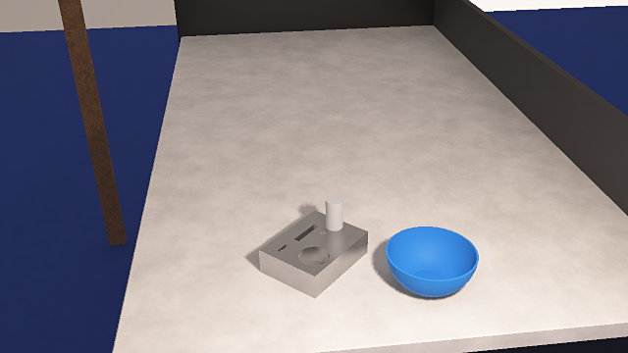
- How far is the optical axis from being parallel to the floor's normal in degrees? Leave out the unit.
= 61
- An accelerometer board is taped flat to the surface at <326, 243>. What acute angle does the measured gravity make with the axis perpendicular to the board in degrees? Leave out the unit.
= 1
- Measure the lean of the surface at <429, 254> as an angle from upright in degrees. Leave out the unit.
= 40
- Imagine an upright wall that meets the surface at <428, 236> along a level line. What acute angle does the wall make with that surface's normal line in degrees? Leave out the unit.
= 75
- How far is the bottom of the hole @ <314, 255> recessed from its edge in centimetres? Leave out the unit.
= 2.6
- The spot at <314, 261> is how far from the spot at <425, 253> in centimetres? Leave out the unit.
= 16.9
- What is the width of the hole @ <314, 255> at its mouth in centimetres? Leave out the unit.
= 4.5
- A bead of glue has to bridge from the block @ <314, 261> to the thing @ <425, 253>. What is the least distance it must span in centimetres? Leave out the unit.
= 4.9
